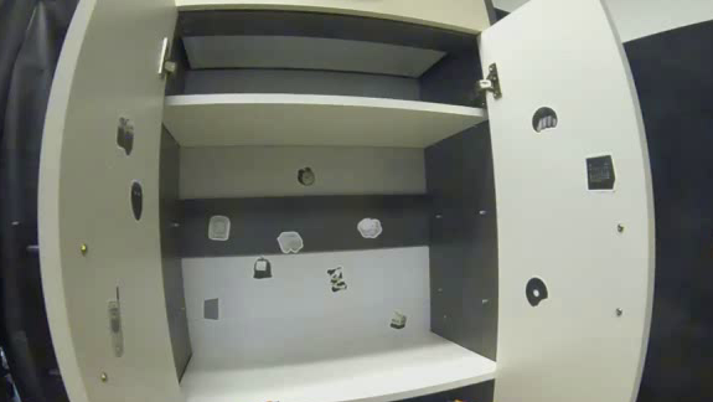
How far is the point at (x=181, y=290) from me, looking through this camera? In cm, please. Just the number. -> 61.8
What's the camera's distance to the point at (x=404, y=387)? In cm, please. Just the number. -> 50.0
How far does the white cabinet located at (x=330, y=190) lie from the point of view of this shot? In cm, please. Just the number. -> 75.4
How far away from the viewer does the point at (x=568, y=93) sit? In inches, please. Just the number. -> 15.7
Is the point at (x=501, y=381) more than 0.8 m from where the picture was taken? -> no
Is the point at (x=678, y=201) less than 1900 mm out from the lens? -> yes
